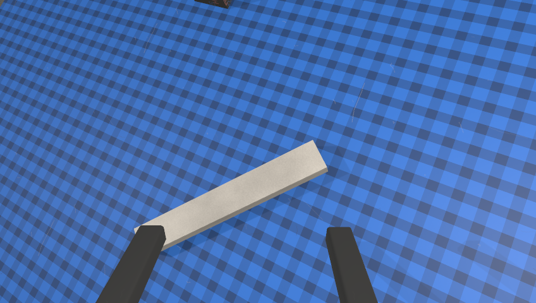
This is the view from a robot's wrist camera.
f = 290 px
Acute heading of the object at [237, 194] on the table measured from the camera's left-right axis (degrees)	24 deg
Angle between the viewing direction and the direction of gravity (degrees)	19 deg
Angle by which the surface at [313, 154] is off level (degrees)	0 deg
